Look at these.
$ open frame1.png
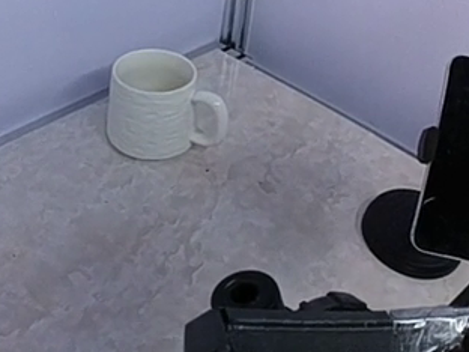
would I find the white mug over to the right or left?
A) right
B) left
B) left
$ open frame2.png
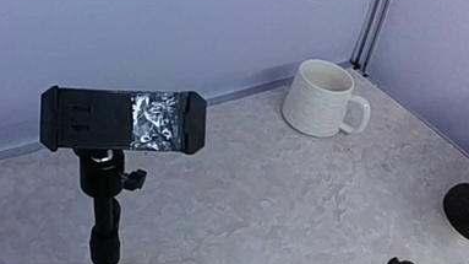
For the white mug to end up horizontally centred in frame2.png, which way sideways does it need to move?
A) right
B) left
B) left
